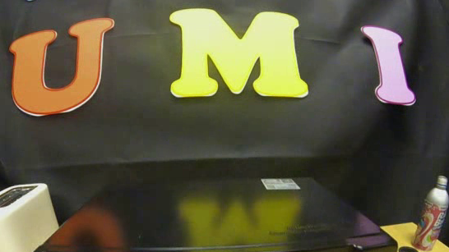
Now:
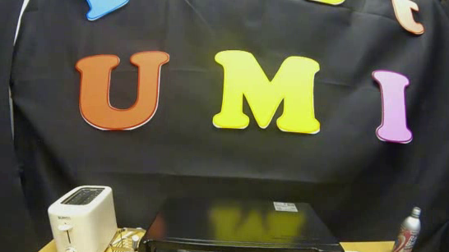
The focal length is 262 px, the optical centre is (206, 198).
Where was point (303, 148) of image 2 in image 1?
[290, 117]
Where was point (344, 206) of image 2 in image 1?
[346, 186]
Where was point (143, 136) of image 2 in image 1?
[86, 118]
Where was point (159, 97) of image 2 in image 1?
[103, 68]
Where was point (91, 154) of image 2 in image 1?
[26, 148]
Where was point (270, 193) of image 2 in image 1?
[253, 173]
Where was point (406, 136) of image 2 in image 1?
[409, 97]
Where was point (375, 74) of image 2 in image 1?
[364, 30]
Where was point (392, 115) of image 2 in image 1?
[390, 74]
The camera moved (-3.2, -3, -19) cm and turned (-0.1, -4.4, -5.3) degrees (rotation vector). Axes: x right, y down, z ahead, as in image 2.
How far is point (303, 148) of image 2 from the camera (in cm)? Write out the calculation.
Match in image 1: (290, 117)
Lens distortion: too large to triangulate
Estimated depth ≈ 76.0 cm
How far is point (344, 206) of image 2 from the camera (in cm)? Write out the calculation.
Match in image 1: (346, 186)
Lens distortion: too large to triangulate
Estimated depth ≈ 80.3 cm
